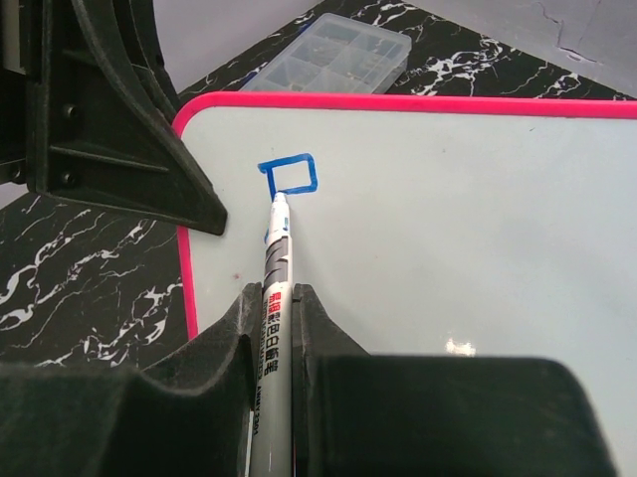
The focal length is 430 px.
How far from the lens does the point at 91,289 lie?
43.2 cm

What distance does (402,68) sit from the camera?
55.2cm

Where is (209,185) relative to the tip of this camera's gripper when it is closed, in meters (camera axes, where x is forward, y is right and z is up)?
(0.039, -0.034, 0.042)

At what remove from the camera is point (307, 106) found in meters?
0.17

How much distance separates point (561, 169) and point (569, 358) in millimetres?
82

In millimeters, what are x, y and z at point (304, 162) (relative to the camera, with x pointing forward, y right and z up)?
(178, -6, 31)

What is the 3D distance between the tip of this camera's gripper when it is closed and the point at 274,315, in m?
0.03

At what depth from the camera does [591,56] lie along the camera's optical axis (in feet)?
1.78

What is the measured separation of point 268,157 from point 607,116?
124mm

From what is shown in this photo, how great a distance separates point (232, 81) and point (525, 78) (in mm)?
380

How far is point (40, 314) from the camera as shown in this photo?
42.1cm

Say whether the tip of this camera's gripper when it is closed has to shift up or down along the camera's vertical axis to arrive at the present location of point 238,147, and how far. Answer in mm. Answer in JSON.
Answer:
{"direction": "up", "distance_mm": 58}

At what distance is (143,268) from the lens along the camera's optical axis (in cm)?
44.0

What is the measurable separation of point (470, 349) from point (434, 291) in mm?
32

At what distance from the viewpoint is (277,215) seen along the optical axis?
0.17 m

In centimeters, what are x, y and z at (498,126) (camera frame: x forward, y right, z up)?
(15.9, 6.5, 4.1)

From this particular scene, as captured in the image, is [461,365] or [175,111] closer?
[461,365]

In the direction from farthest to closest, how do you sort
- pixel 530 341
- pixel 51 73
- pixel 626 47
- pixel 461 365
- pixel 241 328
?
pixel 626 47, pixel 530 341, pixel 51 73, pixel 241 328, pixel 461 365

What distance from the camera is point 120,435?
3.0 centimetres

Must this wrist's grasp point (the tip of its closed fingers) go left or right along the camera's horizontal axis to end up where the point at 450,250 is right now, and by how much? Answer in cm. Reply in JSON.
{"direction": "right", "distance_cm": 6.8}

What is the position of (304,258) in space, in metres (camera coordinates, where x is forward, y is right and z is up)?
(0.192, -0.007, -0.009)

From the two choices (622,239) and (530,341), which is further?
(530,341)

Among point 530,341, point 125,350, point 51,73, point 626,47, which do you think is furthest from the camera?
point 626,47

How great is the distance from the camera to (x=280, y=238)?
0.525 ft

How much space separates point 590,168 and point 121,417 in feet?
0.57

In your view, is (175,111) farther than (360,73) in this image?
No

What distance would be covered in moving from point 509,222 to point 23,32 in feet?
0.64
